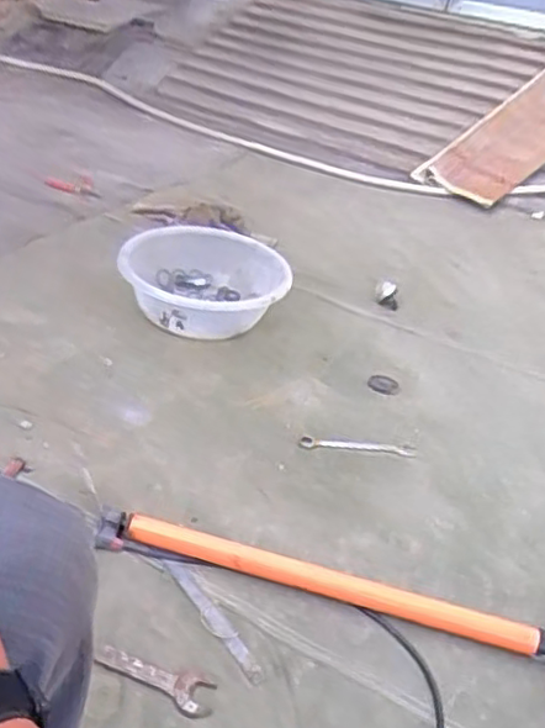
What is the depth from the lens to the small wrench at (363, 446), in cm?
124.6
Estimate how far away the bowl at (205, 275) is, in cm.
157.3
